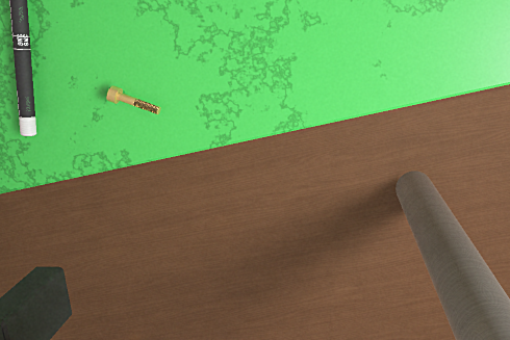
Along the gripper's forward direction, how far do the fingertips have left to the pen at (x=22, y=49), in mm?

211 mm.

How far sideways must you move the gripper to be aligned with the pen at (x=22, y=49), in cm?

Left: 19.8 cm.

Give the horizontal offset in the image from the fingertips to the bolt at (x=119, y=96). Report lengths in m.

Left: 0.137 m.

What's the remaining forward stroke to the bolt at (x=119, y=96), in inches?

8.3 in.

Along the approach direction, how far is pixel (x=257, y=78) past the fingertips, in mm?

220 mm.

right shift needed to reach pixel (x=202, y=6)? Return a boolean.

False

